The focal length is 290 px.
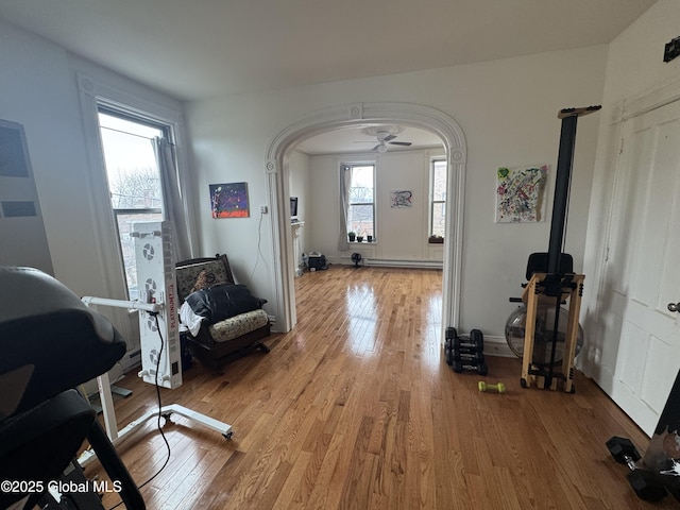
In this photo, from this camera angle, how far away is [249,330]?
2893 millimetres

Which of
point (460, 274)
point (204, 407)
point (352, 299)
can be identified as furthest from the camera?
point (352, 299)

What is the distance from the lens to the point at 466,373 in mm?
2629

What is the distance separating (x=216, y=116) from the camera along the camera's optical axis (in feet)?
10.9

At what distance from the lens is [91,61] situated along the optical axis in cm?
246

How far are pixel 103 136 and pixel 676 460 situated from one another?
4579 millimetres

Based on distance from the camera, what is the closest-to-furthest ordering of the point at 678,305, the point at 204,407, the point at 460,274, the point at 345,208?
the point at 678,305 → the point at 204,407 → the point at 460,274 → the point at 345,208

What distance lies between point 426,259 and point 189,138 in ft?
17.0

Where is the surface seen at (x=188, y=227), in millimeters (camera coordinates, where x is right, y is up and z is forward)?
(-1819, 326, 3508)

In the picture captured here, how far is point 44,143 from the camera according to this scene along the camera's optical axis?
2.17m

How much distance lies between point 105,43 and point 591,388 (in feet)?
15.2

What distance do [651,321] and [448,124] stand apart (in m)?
2.08

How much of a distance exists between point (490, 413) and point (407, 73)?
9.71ft

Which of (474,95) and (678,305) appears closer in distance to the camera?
(678,305)

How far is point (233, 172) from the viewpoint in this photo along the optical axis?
11.1 feet

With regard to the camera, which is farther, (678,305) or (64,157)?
(64,157)

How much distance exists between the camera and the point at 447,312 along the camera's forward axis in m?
2.97

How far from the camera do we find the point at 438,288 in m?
5.20

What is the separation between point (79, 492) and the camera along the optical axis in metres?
0.87

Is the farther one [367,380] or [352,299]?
[352,299]

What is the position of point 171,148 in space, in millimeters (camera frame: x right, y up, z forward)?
(-1908, 1210, 3307)

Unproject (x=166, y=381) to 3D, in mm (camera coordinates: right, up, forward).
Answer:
(-1137, -831, 1911)

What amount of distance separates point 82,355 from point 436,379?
2.50 metres
